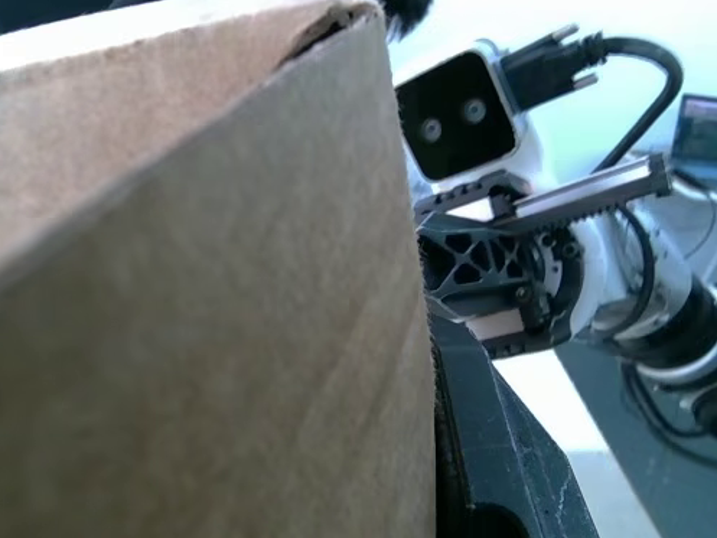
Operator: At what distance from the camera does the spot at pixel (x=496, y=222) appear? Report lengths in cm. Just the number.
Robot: 18.7
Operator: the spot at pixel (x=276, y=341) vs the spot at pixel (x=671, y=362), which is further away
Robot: spot at pixel (x=671, y=362)
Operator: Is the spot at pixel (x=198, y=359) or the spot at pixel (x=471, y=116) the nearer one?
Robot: spot at pixel (x=198, y=359)
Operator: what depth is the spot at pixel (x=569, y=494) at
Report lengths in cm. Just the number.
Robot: 6.1
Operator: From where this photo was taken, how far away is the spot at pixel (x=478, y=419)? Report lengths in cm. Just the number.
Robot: 6.5
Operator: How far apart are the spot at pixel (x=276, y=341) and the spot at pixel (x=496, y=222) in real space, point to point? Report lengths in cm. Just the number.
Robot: 14.6
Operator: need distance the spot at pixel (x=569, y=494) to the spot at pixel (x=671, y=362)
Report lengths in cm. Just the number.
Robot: 29.1
